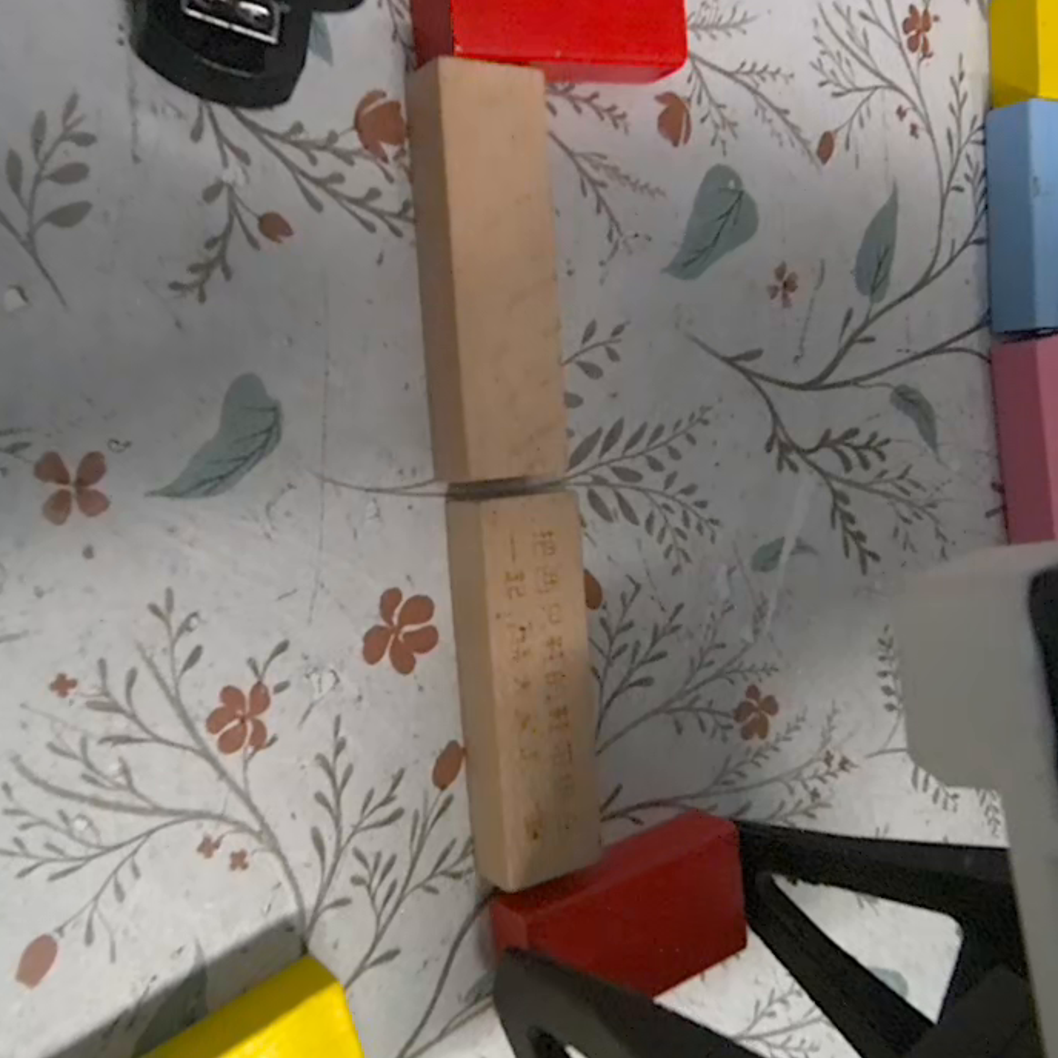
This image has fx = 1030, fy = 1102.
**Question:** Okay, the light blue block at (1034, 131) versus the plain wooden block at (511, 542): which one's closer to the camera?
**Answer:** The plain wooden block.

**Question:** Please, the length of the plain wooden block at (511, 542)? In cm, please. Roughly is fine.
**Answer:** Around 7 cm.

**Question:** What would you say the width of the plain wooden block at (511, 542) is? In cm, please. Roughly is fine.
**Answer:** Around 3 cm.

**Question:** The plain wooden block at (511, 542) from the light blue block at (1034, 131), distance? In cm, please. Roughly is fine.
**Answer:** Around 20 cm.

